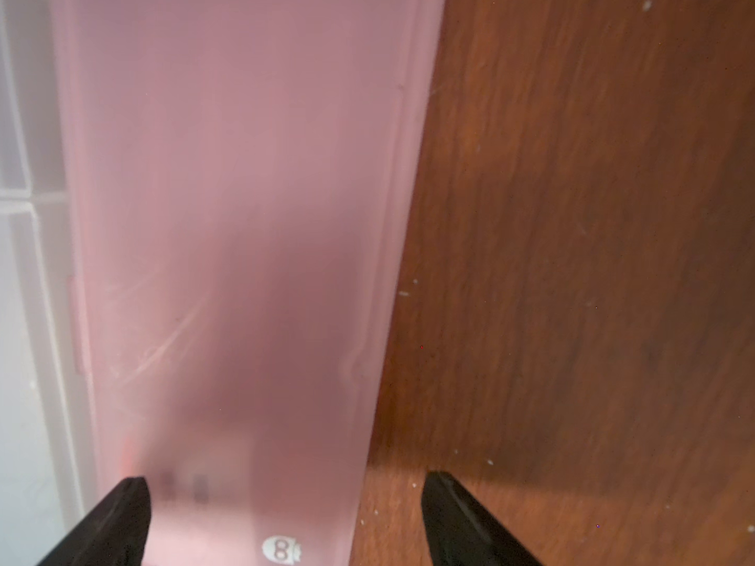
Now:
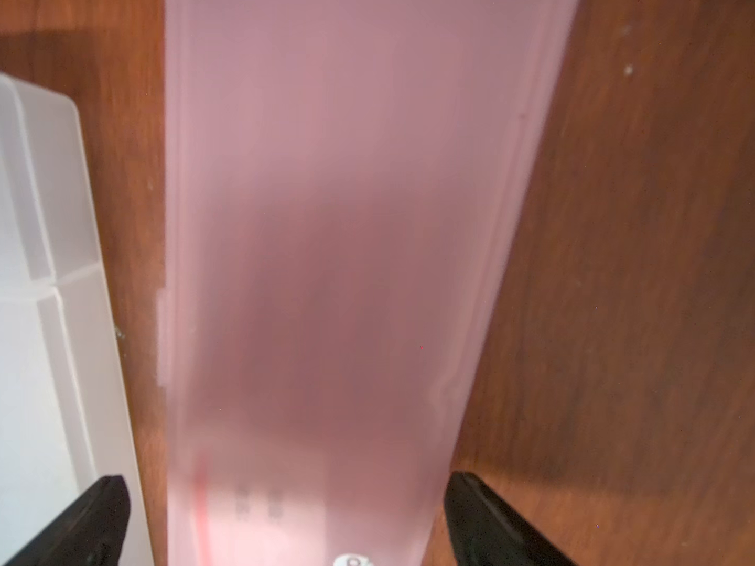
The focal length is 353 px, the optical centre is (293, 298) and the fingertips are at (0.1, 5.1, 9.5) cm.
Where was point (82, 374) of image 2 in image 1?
[57, 305]
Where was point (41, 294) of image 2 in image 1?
[14, 208]
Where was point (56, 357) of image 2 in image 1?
[28, 282]
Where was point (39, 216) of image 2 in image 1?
[13, 117]
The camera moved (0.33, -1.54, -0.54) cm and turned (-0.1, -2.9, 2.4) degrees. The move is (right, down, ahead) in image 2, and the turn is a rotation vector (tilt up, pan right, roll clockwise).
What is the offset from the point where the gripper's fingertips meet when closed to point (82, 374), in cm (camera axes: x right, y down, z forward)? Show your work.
Match in image 1: (57, 305)
Lens distortion: small
Corrected for the turn = (57, 305) rotated by (0.1, 2.9, -2.4) degrees = (82, 313)
Parallax in y = 313 − 374 = -61 px
Pixels from centre = 313 − 298 = 15 px
Depth = (focal length × move down − pixels from centre × move ahead) / parallax = (353 × (-1.54) − 15 × (-0.54)) / (-61) = (-543.62 − (-8.1)) / (-61) = -535.52 / (-61) = 8.8 cm
Right of the camera = (x − centre x) × depth / focal length = (82 − 293) × 8.8 / 353 = -5.3 cm
Down from the camera = (y − centre y) × depth / focal length = (374 − 298) × 8.8 / 353 = 1.9 cm
Offset = (right, down, depth) − fingertips = (-5.3, 1.9, 8.8) − (0.1, 5.1, 9.5) = (-5.4, -3.2, -0.7) cm
Between the fingers? no
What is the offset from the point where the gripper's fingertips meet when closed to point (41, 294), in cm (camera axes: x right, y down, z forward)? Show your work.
Match in image 1: (14, 208)
Lens distortion: small
Corrected for the turn = (14, 208) rotated by (0.1, 2.9, -2.4) degrees = (38, 222)
Parallax in y = 222 − 294 = -72 px
Pixels from centre = 222 − 298 = -76 px
Depth = (focal length × move down − pixels from centre × move ahead) / parallax = (353 × (-1.54) − (-76) × (-0.54)) / (-72) = (-543.62 − 41.04) / (-72) = -584.66 / (-72) = 8.1 cm
Right of the camera = (x − centre x) × depth / focal length = (41 − 293) × 8.1 / 353 = -5.8 cm
Down from the camera = (y − centre y) × depth / focal length = (294 − 298) × 8.1 / 353 = -0.1 cm
Offset = (right, down, depth) − fingertips = (-5.8, -0.1, 8.1) − (0.1, 5.1, 9.5) = (-5.9, -5.2, -1.4) cm
Between the fingers? no
